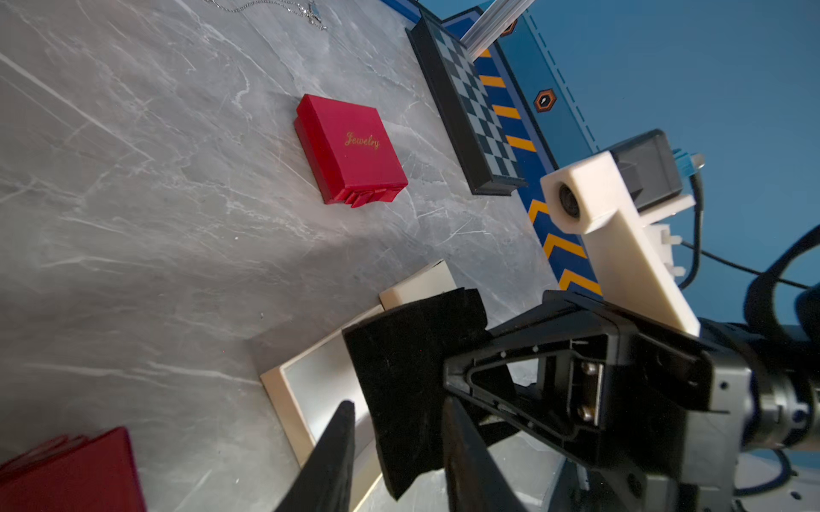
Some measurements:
What is the forward (approach-axis) distance from the jaw tips to the red box at (340, 130)? Answer in a sentence. Answer: Along where the gripper points, the separation between its tips and the red box at (340, 130) is 20.6 cm.
In the wrist-mounted camera's picture, how far above or below the tool's aim does the red box at (340, 130) appear? Answer in a sentence. Answer: Viewed through the wrist-mounted camera, the red box at (340, 130) is displaced vertically from the gripper's boresight by 6.2 cm up.
Where does the red box at (340, 130) sit laterally compared with the fingertips? Answer in a sentence. Answer: The left/right displacement of the red box at (340, 130) relative to the tool tip is 5.3 cm to the left.
